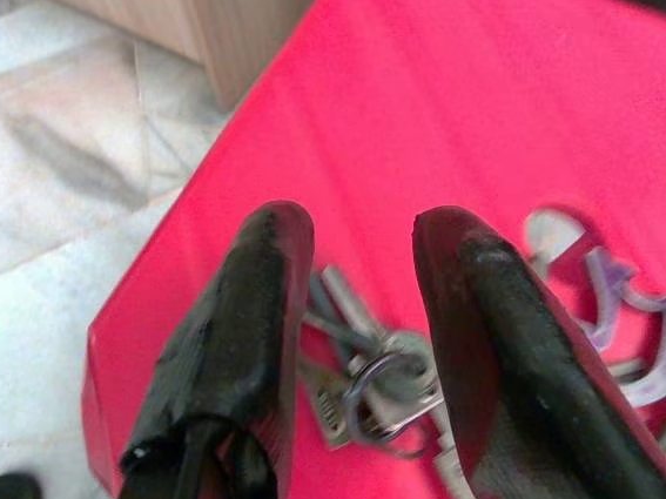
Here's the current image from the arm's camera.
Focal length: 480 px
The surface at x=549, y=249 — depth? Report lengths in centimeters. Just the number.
15.5
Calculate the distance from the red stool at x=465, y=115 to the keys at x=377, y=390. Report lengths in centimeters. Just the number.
10.5
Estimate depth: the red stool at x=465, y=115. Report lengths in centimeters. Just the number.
17.4
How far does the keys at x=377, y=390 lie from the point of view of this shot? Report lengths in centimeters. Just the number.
12.9
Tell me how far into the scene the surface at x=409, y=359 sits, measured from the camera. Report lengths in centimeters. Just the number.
13.2
